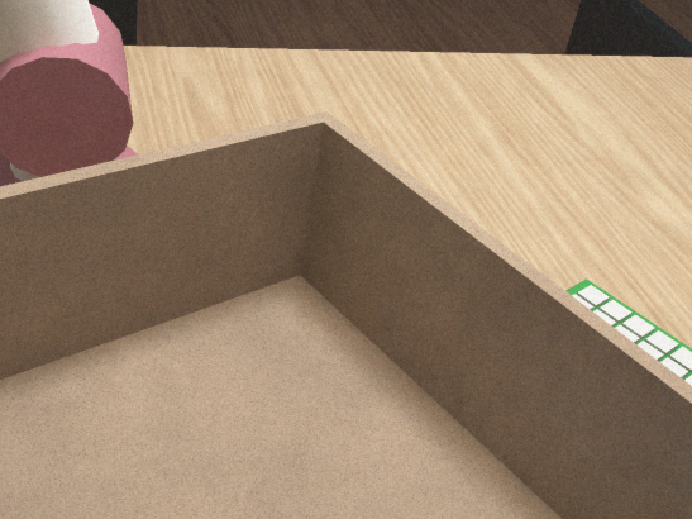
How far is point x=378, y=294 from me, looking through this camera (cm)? 59.9 cm.
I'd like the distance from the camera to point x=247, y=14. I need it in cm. 282.6 cm.
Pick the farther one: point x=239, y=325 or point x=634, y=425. Point x=239, y=325.
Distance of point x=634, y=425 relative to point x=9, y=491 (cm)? 30.4 cm.
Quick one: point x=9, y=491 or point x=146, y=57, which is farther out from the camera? Point x=146, y=57.
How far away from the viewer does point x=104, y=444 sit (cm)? 52.1 cm.
